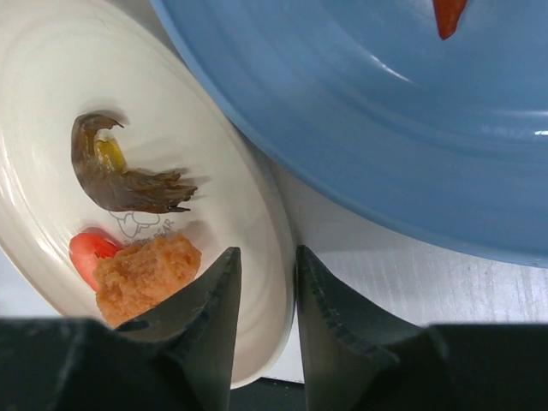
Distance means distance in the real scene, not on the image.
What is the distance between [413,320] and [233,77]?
113mm

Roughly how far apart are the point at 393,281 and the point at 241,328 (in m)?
0.079

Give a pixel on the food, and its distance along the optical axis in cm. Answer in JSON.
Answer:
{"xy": [148, 276], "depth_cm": 16.2}

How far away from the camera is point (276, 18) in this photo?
104 millimetres

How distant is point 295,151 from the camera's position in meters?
0.105

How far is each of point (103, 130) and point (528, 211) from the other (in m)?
0.159

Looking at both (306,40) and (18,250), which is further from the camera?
(18,250)

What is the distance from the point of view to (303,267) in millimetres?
119

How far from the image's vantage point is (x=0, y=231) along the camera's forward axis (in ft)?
0.699

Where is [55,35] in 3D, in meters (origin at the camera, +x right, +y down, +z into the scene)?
(-0.087, -0.068, 0.146)

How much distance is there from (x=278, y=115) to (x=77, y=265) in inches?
6.61

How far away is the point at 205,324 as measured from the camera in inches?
2.91

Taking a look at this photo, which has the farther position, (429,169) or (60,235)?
(60,235)

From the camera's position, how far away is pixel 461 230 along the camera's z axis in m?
0.098

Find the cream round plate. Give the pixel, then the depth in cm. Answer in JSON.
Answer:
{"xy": [11, 95], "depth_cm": 17.4}

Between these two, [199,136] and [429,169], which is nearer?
[429,169]

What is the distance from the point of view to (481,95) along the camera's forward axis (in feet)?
0.310

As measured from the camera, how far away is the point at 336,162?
106mm

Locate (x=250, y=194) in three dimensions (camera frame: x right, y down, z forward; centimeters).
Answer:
(-0.9, -0.4, 14.3)
